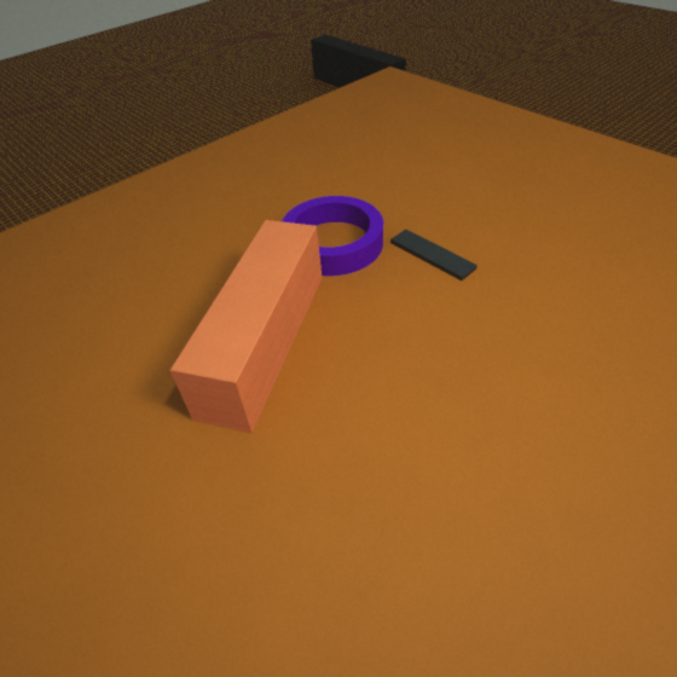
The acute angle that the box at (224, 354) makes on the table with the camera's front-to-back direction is 19 degrees.
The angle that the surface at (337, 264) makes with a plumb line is 0 degrees.
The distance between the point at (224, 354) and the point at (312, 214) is 24.2cm.
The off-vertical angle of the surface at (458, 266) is 89 degrees.
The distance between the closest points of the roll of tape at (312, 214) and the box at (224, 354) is 0.4cm.
